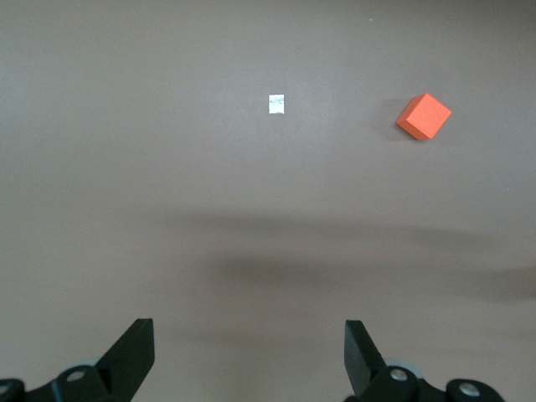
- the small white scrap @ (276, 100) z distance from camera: 526 millimetres
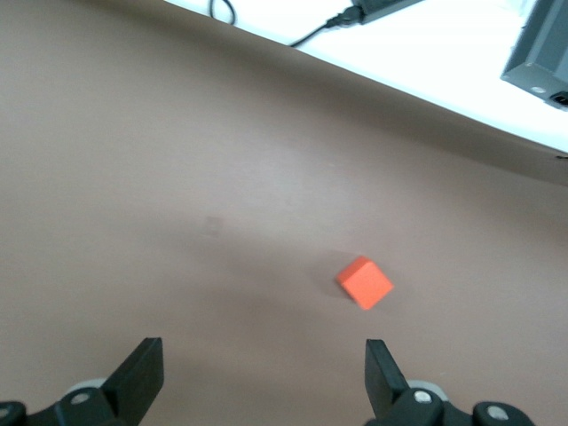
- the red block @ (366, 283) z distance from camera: 466 millimetres
